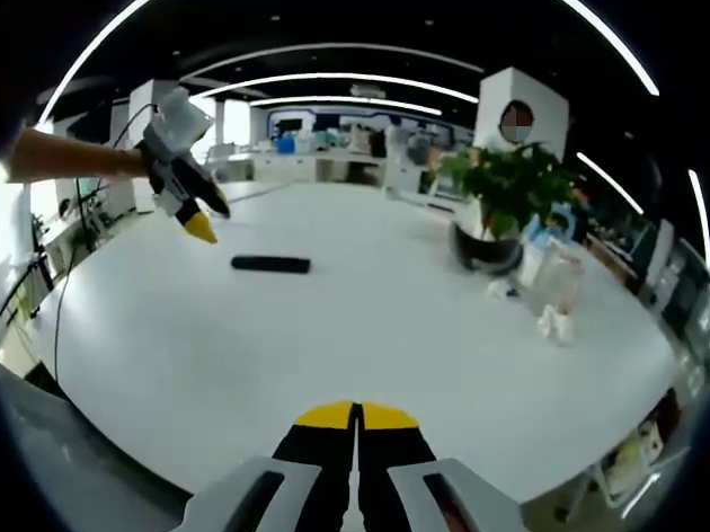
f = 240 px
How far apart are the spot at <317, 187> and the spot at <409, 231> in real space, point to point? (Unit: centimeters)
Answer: I'd say 54.6 cm.
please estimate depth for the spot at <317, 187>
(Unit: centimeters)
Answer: 99.1 cm from the camera.
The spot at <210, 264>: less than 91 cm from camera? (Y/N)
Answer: Y
